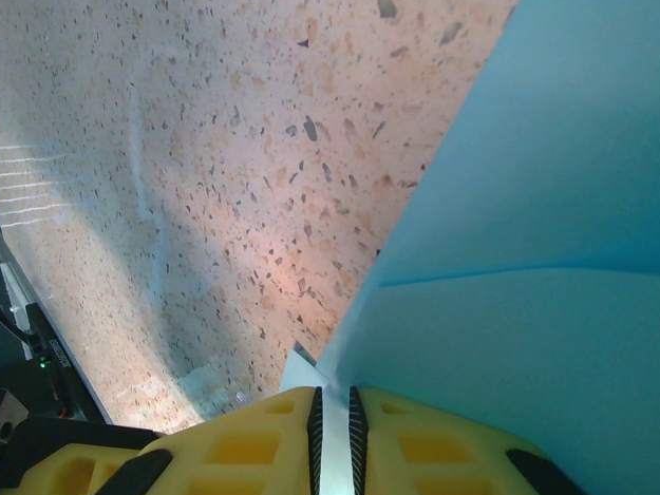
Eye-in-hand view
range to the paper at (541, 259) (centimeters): 5.7
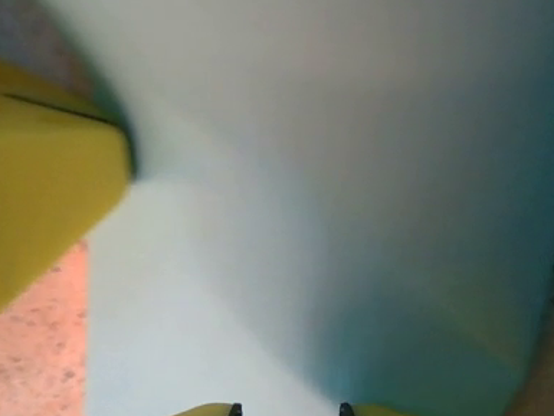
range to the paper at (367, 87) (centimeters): 7.7
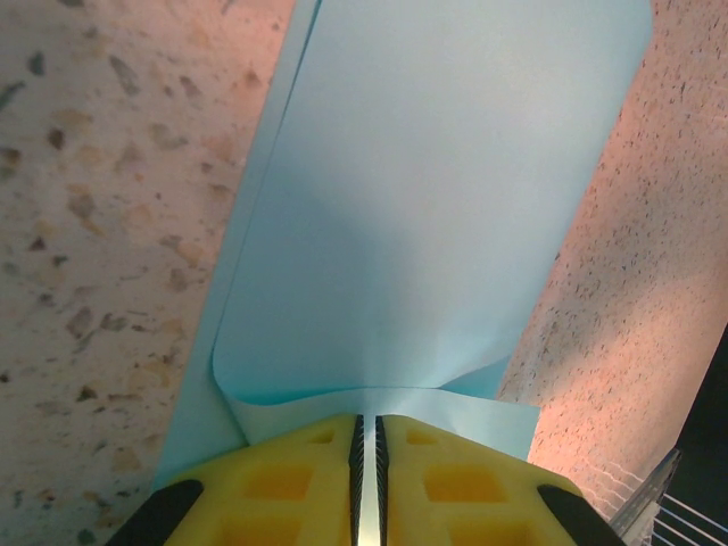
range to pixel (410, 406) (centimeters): 10.6
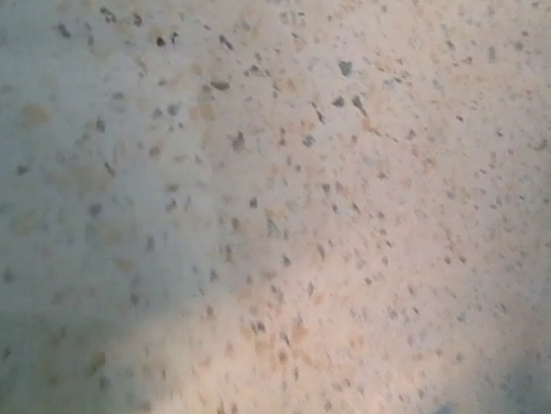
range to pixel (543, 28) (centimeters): 20.8
